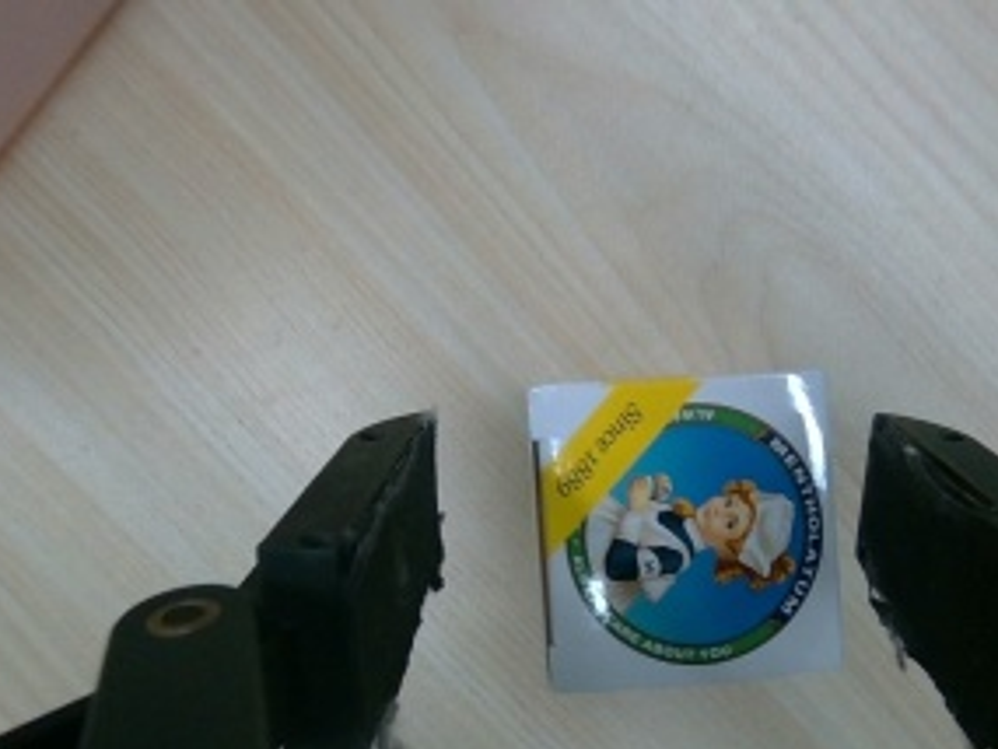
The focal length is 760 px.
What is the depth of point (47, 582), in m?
0.171
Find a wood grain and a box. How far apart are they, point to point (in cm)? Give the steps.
Wood grain: at (344, 215), depth ≈ 17.0 cm
Box: at (681, 463), depth ≈ 16.7 cm
Offset across the image ≈ 9.3 cm
Depth offset = 17.0 - 16.7 = 0.3 cm
Total distance = √(offset across the image² + depth offset²) = √(9.3² + 0.3²) = 9.3 cm
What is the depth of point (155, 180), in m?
0.168
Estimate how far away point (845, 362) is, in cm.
17.5
